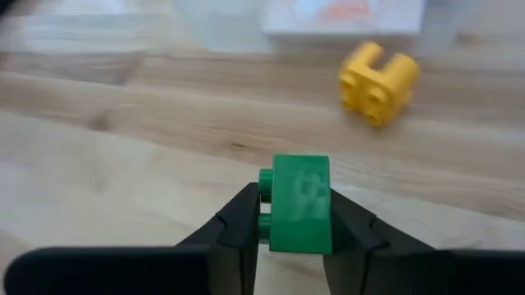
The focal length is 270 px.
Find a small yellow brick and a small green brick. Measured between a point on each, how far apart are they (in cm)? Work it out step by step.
Small yellow brick: pixel (377, 81), depth ≈ 12.2 cm
Small green brick: pixel (299, 203), depth ≈ 8.5 cm
Difference in the image plane ≈ 6.3 cm
Depth difference = 12.2 - 8.5 = 3.7 cm
Distance = sqrt(difference in the image plane^2 + depth difference^2) = sqrt(6.3^2 + 3.7^2) = 7.3 cm
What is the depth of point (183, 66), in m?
0.212
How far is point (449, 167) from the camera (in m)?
0.126
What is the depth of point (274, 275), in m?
0.127
